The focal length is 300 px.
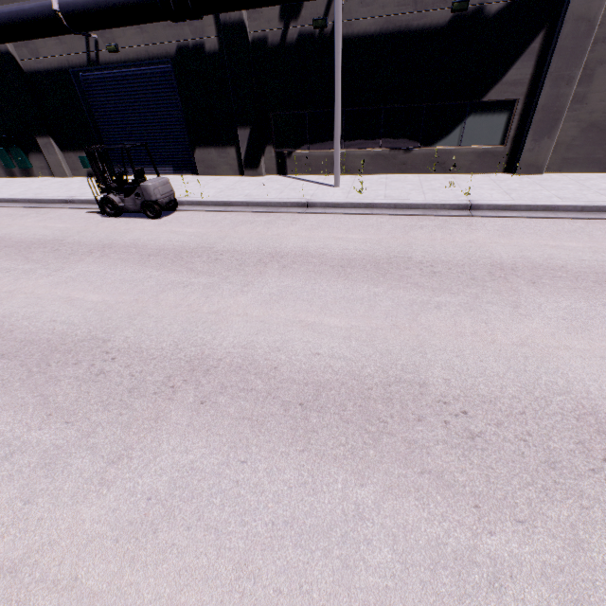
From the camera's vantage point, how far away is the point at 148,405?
3941 mm

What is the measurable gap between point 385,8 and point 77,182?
15.4 metres

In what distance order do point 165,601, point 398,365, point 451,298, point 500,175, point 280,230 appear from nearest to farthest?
point 165,601, point 398,365, point 451,298, point 280,230, point 500,175

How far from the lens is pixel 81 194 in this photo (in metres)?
12.9

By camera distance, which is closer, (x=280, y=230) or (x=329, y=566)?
(x=329, y=566)

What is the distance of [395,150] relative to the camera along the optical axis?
12.1m

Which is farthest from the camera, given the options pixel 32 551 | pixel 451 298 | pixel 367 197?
pixel 367 197

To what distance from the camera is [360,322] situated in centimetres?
511

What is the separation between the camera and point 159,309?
5789 mm

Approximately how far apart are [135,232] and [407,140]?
415 inches

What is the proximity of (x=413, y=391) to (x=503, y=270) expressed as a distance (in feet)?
13.2

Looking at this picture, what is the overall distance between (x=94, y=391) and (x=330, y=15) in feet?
43.3

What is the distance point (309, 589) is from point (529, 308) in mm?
5194

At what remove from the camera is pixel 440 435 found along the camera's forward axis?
338 centimetres

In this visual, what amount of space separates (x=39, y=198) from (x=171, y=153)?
19.1 ft

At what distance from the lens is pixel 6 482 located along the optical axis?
10.6ft

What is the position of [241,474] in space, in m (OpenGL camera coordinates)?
(-0.63, -1.79, -3.15)

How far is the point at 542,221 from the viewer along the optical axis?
8289 millimetres

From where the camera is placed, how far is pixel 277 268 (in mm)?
6887

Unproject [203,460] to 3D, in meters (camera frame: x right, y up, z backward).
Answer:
(-1.09, -1.72, -3.30)

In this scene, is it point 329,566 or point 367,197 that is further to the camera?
point 367,197

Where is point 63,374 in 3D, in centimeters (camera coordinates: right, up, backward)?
(-355, -106, -450)
